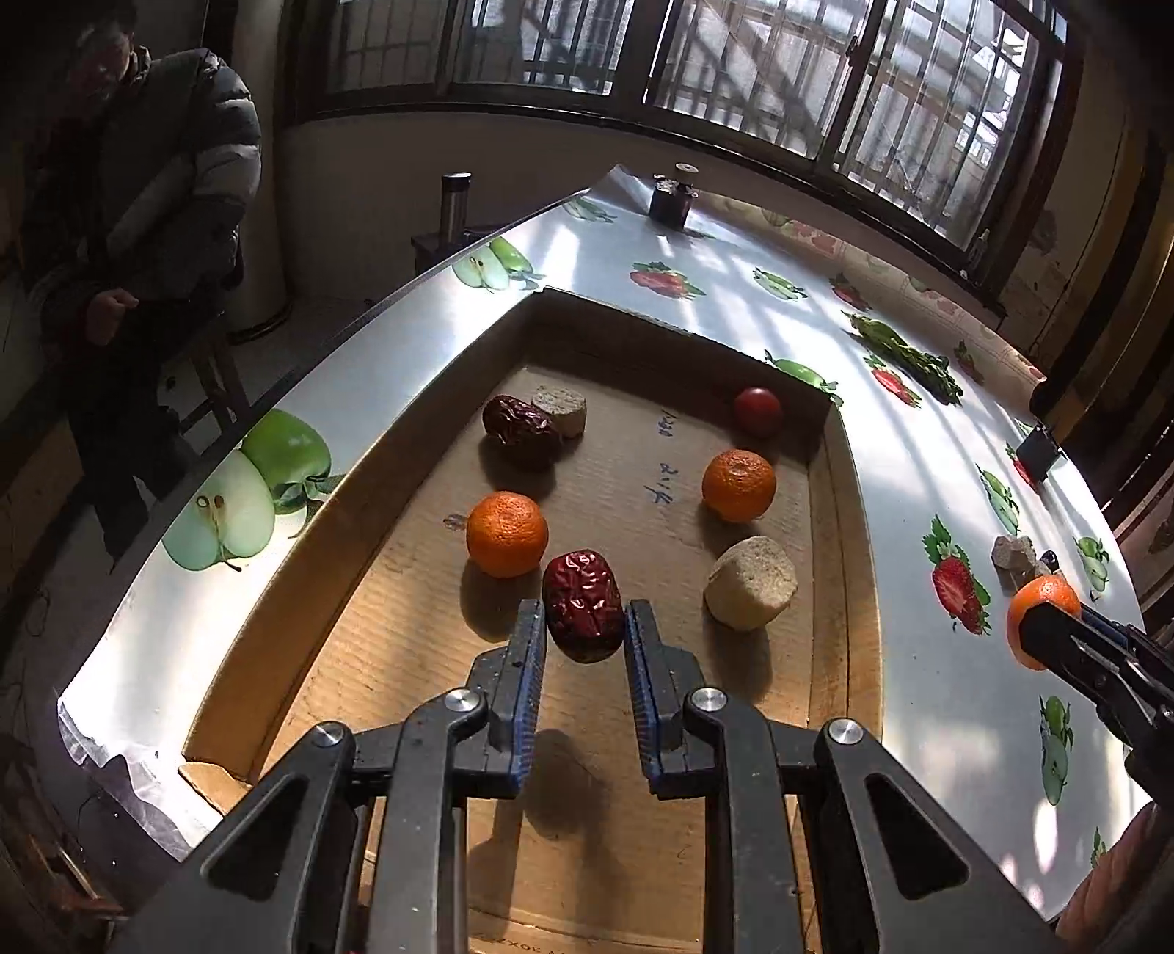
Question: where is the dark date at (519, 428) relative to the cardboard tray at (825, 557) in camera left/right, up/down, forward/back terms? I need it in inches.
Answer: 5.9 to the left, 2.4 up, 0.3 back

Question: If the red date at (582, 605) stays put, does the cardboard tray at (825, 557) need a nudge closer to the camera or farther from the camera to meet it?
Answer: closer

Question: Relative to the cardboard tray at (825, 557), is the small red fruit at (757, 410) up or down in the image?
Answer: up

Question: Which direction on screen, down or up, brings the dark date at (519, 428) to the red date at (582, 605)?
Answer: down

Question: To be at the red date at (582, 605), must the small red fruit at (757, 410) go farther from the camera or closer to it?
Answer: closer

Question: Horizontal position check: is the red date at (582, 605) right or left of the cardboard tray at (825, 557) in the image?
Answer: left

